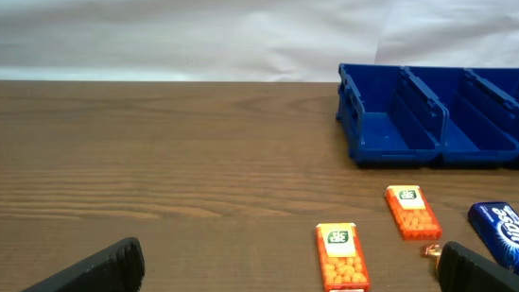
Question: Under 10 in from my fingertips to the blue tray seen at x=447, y=115?
A: Yes B: No
Answer: B

Question: Am I, at my fingertips, closer than 20 in to the orange rectangular plastic mint box seen at x=340, y=249?
A: No B: Yes
Answer: B

